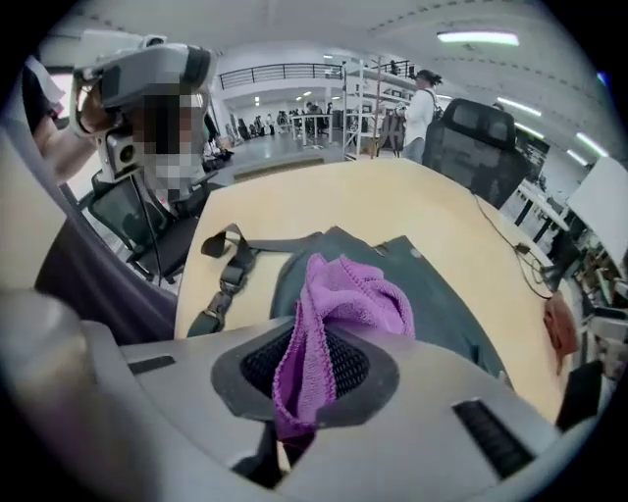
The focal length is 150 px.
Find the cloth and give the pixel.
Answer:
(355,299)

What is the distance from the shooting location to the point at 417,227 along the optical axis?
0.944 feet

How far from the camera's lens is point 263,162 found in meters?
2.716

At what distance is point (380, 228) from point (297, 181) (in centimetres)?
32.8

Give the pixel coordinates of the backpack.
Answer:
(446, 299)

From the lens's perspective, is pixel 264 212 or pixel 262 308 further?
pixel 264 212

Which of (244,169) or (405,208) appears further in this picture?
(244,169)

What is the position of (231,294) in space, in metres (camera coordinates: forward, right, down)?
(0.205, -0.122, 0.071)

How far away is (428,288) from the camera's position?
17.5 cm

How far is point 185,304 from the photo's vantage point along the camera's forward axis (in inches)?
7.86

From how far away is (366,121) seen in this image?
2.256 meters

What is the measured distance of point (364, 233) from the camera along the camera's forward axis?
28.5 cm

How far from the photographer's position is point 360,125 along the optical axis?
2.215 meters

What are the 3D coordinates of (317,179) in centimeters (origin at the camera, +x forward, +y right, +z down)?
(48.6, 2.1, -23.5)

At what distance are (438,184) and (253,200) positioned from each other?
68.5 centimetres

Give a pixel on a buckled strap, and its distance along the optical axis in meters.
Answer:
(228, 282), 0.213 meters

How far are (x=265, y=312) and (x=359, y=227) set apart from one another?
0.771 feet

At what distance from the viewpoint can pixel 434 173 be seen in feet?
1.820

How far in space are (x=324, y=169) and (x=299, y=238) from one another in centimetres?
41.7

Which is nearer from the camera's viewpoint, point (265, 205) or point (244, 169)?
point (265, 205)
